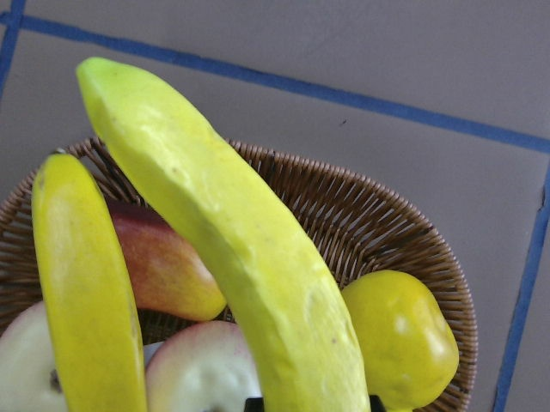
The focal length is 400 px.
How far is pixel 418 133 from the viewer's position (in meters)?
0.286

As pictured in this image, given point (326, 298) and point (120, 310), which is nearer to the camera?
point (326, 298)

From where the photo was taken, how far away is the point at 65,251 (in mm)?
157

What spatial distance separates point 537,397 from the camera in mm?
292

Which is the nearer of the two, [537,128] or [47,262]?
[47,262]

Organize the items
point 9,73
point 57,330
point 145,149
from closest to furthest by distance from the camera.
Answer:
point 145,149, point 57,330, point 9,73

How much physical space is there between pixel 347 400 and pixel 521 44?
0.954ft

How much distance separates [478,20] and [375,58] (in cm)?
8.0

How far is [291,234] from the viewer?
0.124 m

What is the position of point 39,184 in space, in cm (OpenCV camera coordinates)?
(-10.0, -0.8, 16.7)

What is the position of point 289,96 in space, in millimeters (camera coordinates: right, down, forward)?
(9, -77, 283)

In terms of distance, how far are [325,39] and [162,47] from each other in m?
0.115

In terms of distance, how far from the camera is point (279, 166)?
24.1 centimetres

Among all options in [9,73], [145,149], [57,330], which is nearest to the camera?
[145,149]

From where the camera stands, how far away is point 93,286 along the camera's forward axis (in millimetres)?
157

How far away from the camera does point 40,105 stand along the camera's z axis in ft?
0.917

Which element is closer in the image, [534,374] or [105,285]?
[105,285]

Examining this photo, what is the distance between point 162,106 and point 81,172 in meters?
0.072

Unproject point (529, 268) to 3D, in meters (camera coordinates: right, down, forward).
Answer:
(0.186, 0.047, 0.290)

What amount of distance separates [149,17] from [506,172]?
0.279 meters

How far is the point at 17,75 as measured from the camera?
279 mm

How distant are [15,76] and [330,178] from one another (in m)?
0.232

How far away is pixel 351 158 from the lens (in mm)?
285
